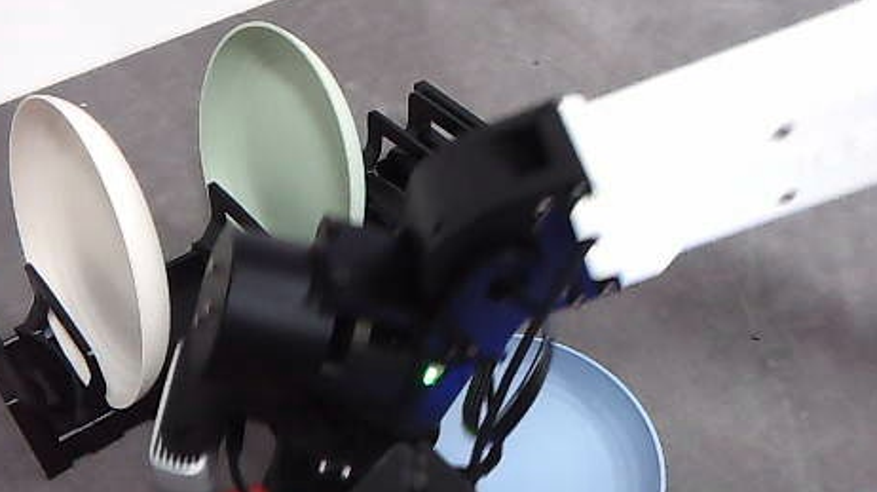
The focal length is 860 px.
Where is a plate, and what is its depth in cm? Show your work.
Pixel: (88, 232)
Edge pixels: (23, 103), (158, 374)
Apparent size = √((158 − 23)² + (374 − 103)²) = 303 px
True size ≈ 19.2 cm
Depth = focal length × true size / apparent size = 860 × 19.2 / 303 = 54.5 cm
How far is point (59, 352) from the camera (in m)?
0.591
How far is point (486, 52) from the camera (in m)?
0.883
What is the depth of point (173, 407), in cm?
40.8
